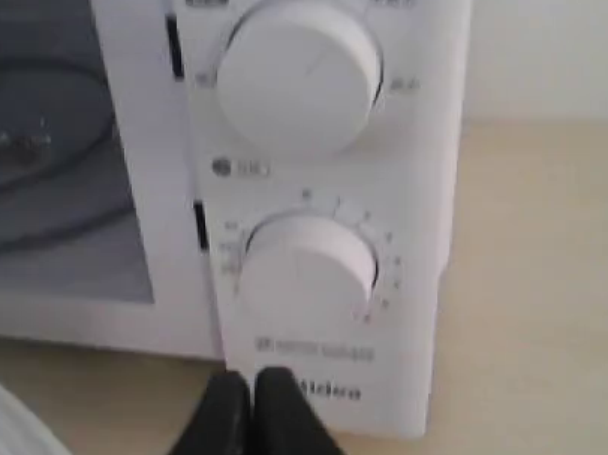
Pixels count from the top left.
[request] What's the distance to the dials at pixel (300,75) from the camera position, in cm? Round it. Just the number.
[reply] 20
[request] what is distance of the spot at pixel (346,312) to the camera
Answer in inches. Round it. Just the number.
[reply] 10
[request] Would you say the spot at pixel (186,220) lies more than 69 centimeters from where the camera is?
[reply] No.
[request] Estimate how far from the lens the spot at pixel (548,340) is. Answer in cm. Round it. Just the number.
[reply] 38
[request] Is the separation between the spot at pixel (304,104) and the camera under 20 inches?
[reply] Yes.
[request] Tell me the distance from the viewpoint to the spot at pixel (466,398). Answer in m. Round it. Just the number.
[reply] 0.35
